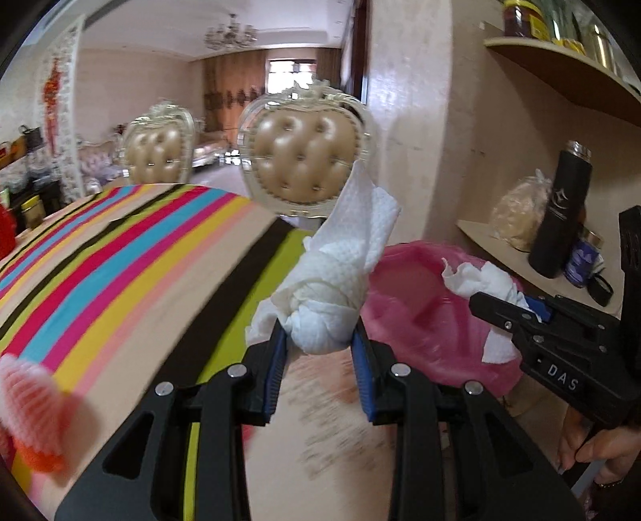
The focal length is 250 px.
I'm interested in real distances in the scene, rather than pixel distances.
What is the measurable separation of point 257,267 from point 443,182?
369 mm

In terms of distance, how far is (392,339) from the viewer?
0.20 m

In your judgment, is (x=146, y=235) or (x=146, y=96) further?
(x=146, y=96)

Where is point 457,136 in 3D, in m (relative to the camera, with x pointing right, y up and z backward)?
(0.251, 0.232, -0.358)

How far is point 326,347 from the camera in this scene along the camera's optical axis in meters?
0.11

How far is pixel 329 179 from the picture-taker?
3.088ft

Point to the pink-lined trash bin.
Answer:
(417, 309)

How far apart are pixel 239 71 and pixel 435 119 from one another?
5.57 meters

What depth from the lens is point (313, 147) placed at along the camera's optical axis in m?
0.89

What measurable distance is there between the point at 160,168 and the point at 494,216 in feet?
4.63

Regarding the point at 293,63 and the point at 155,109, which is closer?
the point at 155,109

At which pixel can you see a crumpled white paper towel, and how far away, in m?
(337, 277), 0.115 m

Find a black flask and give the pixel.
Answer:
(561, 213)

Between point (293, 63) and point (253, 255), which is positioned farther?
point (293, 63)

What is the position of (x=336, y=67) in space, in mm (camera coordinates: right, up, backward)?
(310, 3818, -3675)

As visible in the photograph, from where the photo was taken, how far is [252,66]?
3841 mm

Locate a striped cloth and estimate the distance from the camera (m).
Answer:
[120,261], 0.306 m

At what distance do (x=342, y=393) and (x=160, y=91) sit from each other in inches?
205.73

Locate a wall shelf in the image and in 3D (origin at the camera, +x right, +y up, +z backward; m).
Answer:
[521, 257], at (0.344, 0.012, -0.320)

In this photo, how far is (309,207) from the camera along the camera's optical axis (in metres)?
1.02

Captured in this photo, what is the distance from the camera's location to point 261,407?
0.06 metres

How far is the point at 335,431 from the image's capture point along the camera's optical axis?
149mm
